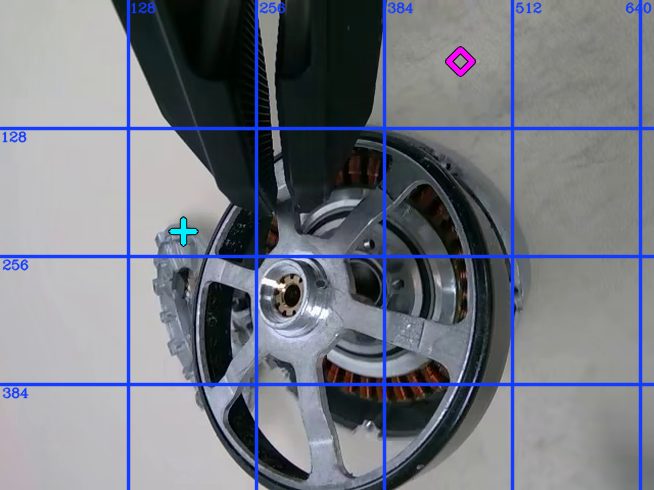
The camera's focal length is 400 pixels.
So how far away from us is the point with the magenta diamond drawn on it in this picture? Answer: The photo places the point with the magenta diamond drawn on it at a depth of 4.9 inches.
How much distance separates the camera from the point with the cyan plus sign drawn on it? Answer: In camera coordinates, the point with the cyan plus sign drawn on it has a depth of 7.5 inches.
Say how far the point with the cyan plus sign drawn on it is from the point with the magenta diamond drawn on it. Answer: Between the point with the cyan plus sign drawn on it and the point with the magenta diamond drawn on it, the distance is 5.4 inches.
